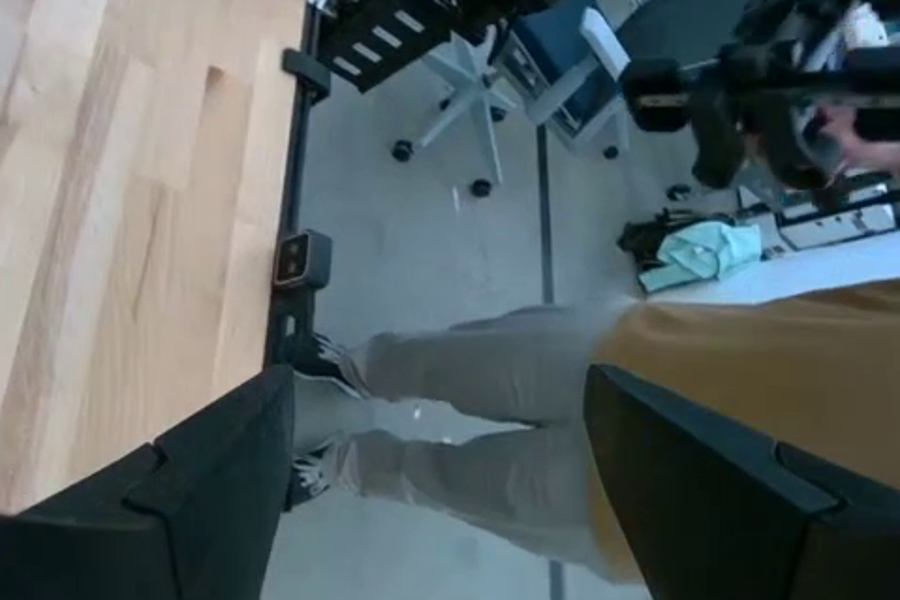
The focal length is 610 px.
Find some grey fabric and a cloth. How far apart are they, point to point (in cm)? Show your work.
Grey fabric: pixel (502, 365), depth ≈ 94.2 cm
Cloth: pixel (711, 247), depth ≈ 272.6 cm
Offset in the image plane ≈ 132.9 cm
Depth offset = 272.6 − 94.2 = 178.4 cm
Distance = √(offset in the image plane² + depth offset²) = √(132.9² + 178.4²) = 222.5 cm
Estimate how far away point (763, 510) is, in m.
0.063
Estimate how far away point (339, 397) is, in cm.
163.7
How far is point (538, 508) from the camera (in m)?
0.820
